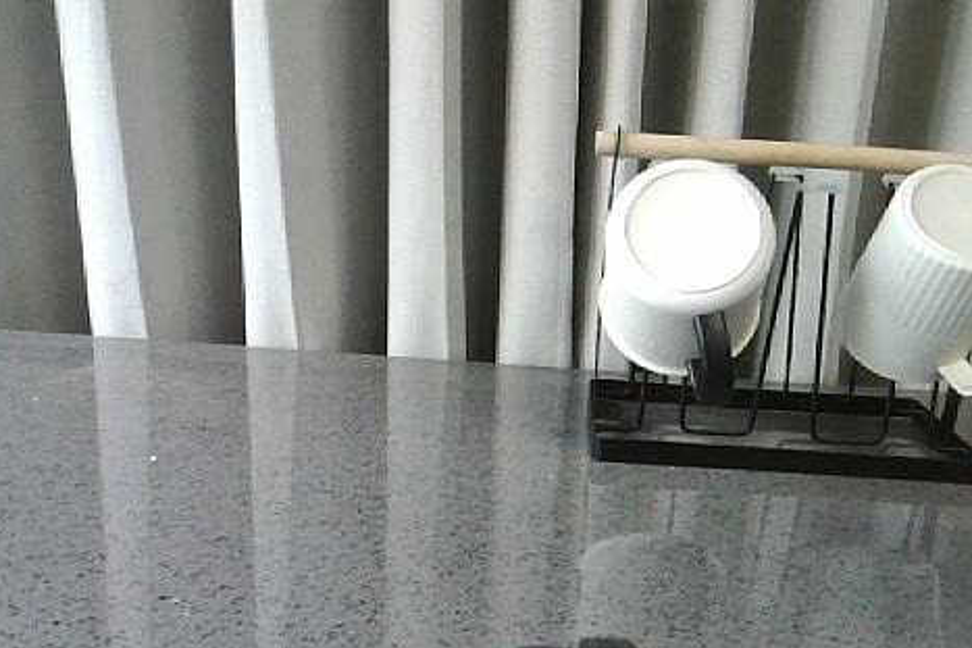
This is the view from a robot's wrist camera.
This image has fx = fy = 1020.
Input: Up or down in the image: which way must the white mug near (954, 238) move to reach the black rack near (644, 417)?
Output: down
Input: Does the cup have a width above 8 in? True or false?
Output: False
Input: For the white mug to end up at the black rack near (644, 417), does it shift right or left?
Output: left
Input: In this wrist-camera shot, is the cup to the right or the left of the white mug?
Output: left
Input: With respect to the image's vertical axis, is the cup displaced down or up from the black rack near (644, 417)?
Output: up
